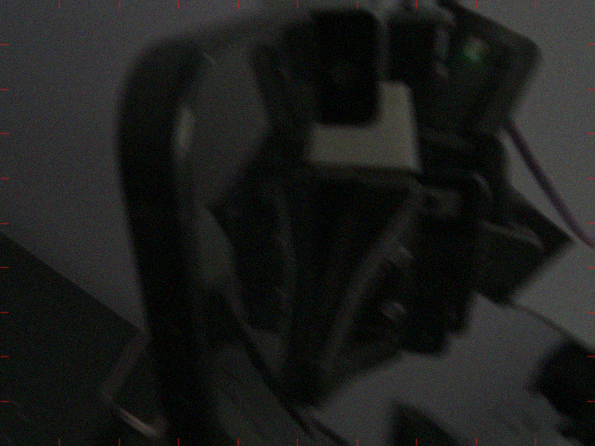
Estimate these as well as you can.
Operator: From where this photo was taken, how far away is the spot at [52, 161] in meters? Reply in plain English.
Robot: From where the picture was taken, the spot at [52, 161] is about 0.696m away.
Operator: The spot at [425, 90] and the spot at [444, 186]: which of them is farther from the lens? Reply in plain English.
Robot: Comparing the spot at [444, 186] and the spot at [425, 90], the more distant object is the spot at [425, 90].
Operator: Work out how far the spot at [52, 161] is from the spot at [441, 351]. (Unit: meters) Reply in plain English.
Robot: The estimated distance from the spot at [441, 351] to the spot at [52, 161] is 0.641m.
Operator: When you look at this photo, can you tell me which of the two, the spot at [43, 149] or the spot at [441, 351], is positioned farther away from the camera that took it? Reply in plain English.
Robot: Of the spot at [43, 149] and the spot at [441, 351], the one sitting further away is the spot at [43, 149].
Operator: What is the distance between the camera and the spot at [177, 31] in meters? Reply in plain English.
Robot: Along the camera's viewing axis, the spot at [177, 31] is 0.640m out.
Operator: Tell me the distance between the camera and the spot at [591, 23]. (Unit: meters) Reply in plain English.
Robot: From where the picture was taken, the spot at [591, 23] is about 0.630m away.
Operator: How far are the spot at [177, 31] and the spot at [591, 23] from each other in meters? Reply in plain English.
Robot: The distance from the spot at [177, 31] to the spot at [591, 23] is 0.477m.
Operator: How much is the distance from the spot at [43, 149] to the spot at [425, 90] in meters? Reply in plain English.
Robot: Straight-line distance, the spot at [43, 149] to the spot at [425, 90]: 0.600m.
